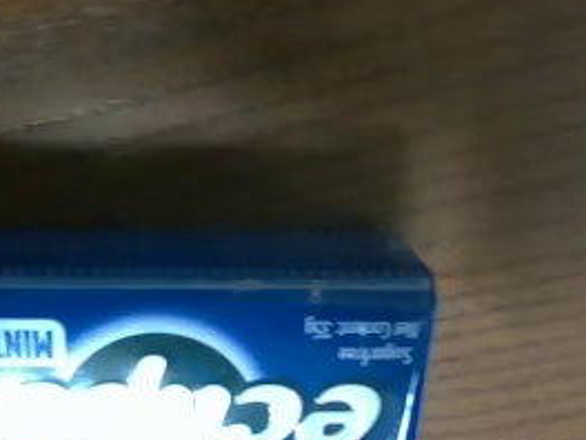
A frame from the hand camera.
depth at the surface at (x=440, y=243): 119 millimetres
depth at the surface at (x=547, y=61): 112 millimetres
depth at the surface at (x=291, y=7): 104 millimetres
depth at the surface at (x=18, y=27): 98 millimetres
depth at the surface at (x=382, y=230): 117 millimetres
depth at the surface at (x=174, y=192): 110 millimetres
